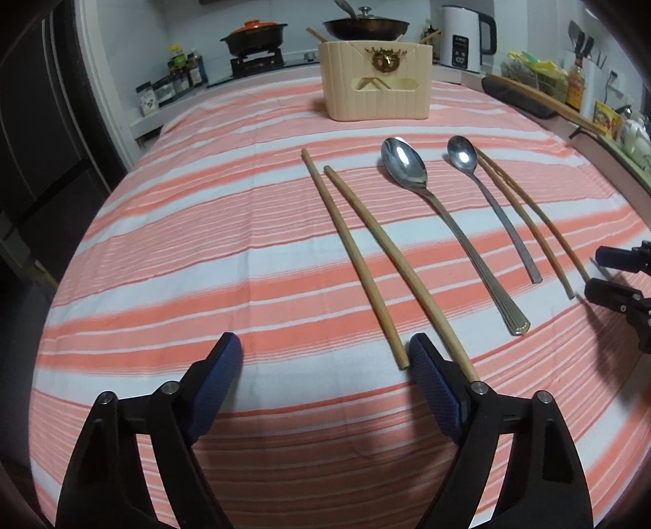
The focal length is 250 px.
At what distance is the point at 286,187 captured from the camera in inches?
8.53

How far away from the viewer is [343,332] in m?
0.127

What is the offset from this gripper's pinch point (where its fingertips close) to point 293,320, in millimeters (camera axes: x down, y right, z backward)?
(-7, -16, -4)

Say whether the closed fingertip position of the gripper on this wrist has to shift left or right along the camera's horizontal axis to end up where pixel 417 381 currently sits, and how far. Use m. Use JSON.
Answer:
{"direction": "right", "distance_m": 0.043}

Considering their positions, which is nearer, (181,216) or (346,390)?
(346,390)

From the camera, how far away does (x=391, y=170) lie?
8.01 inches

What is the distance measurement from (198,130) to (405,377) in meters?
0.525

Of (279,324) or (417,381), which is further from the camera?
(279,324)

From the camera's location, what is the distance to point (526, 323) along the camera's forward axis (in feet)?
0.362

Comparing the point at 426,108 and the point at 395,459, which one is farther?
the point at 426,108

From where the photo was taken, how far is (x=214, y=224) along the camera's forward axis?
19.7cm

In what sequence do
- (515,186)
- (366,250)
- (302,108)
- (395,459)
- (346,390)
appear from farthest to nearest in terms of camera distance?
(302,108) → (515,186) → (366,250) → (346,390) → (395,459)

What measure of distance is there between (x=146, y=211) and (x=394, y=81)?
14.31 inches

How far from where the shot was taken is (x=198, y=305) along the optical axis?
0.482 feet

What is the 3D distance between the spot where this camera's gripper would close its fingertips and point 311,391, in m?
0.032

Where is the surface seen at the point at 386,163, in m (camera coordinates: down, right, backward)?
(-0.094, 0.057, -0.206)

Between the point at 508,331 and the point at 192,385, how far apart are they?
0.512 ft

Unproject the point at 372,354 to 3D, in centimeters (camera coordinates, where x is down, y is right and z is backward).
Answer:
(4.2, 2.5, -11.8)

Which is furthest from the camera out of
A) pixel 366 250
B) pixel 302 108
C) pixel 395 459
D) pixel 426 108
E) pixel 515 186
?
pixel 302 108

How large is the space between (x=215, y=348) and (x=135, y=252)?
170 millimetres

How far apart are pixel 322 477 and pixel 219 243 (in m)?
0.168

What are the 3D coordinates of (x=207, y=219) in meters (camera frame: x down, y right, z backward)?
(-0.044, -0.102, -0.203)

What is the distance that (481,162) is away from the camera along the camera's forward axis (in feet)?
0.730

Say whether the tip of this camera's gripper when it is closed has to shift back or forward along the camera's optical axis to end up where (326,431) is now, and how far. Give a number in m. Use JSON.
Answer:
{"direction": "back", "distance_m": 0.035}

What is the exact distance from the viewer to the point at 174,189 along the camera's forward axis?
9.90 inches

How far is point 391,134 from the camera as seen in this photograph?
27.5cm

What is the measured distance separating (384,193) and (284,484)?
0.684ft
